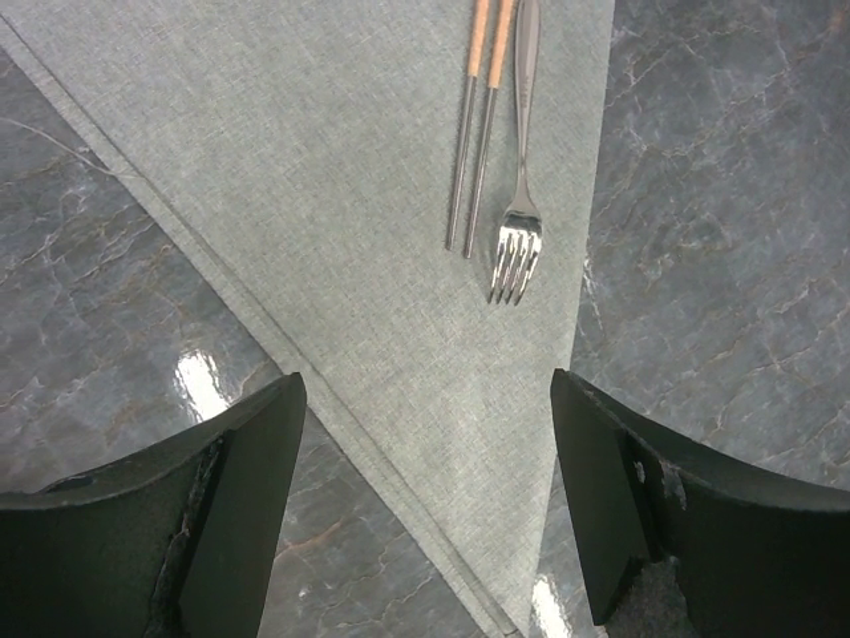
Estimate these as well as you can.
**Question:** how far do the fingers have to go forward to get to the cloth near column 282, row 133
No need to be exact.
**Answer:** 0.18 meters

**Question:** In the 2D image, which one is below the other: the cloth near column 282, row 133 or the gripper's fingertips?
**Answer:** the gripper's fingertips

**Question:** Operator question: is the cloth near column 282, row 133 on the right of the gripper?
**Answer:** no

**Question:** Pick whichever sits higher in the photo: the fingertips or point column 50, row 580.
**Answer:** the fingertips

